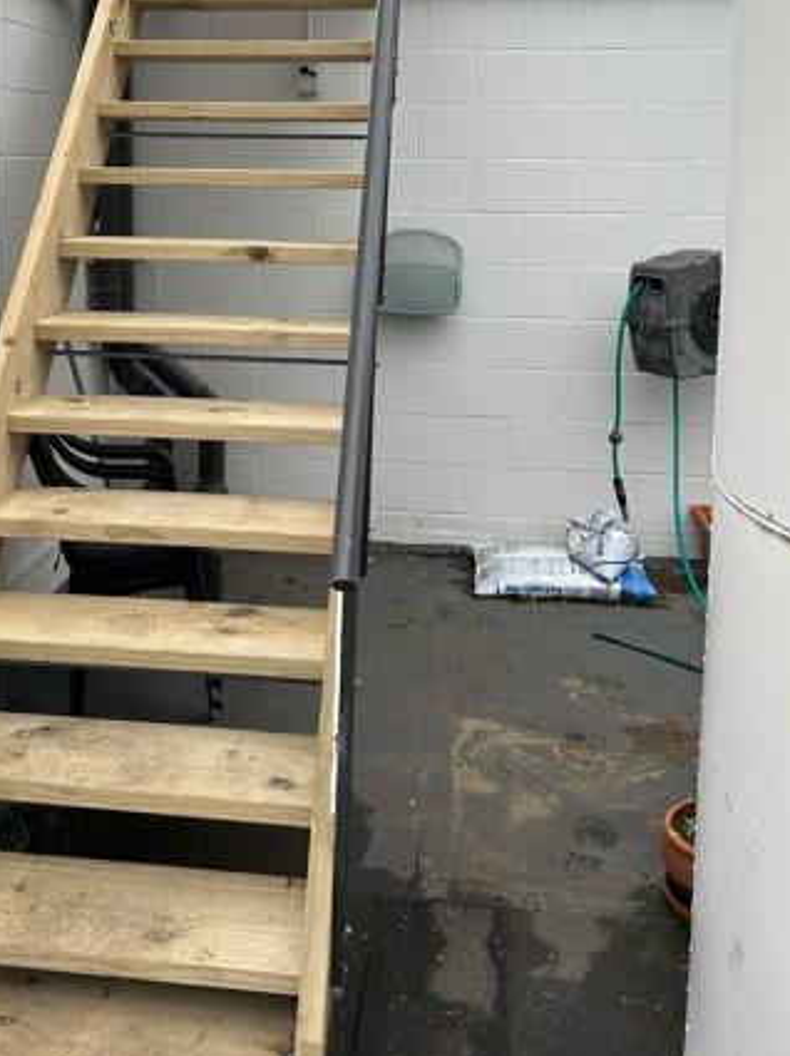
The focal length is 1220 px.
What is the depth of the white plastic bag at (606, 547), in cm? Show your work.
Edges: (570, 520), (624, 573)
Actual size ~ 26.5 cm
Apparent size = sqrt((624 - 570)**2 + (573 - 520)**2) = 76 px
Distance = focal length * actual size / apparent size = 1220 * 26.5 / 76 = 425.4 cm
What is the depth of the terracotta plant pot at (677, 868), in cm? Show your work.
Edges: (687, 799), (683, 920)
Actual size ~ 24.1 cm
Apparent size = sqrt((687 - 683)**2 + (920 - 799)**2) = 121 px
Distance = focal length * actual size / apparent size = 1220 * 24.1 / 121 = 243.0 cm
